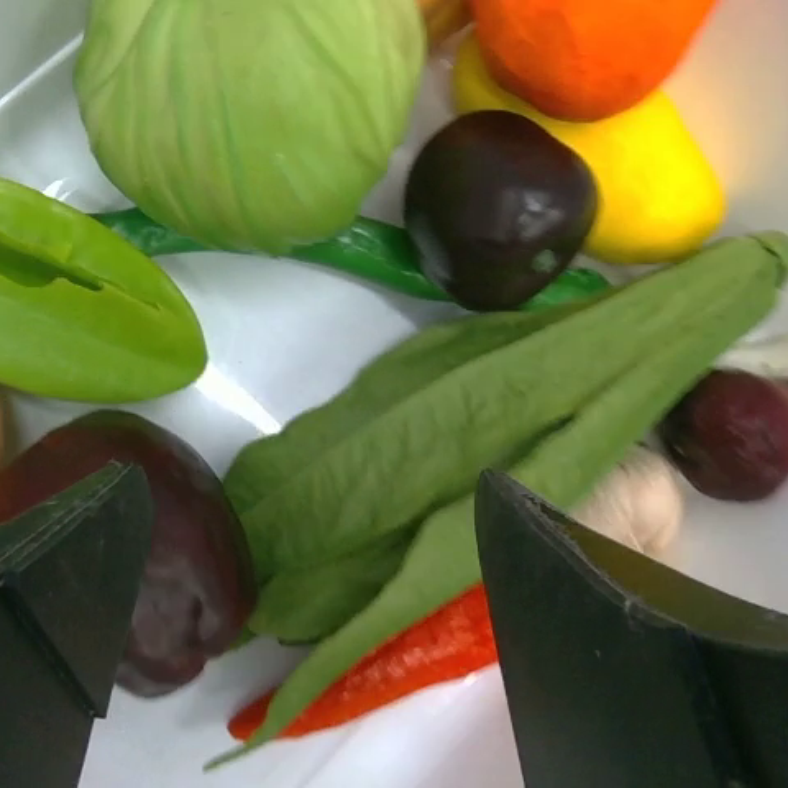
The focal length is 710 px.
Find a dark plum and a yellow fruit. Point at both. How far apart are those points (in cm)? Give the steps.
Dark plum: pixel (503, 187), depth: about 21.4 cm
Yellow fruit: pixel (662, 209), depth: about 25.8 cm
Gap across the image: about 6.9 cm
Depth gap = 25.8 - 21.4 = 4.4 cm
Distance = sqrt(gap across the image^2 + depth gap^2) = sqrt(6.9^2 + 4.4^2) = 8.2 cm
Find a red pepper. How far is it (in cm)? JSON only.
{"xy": [440, 649], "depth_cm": 25.9}
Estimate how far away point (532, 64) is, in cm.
20.6
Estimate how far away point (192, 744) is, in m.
0.265
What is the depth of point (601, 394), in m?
0.236
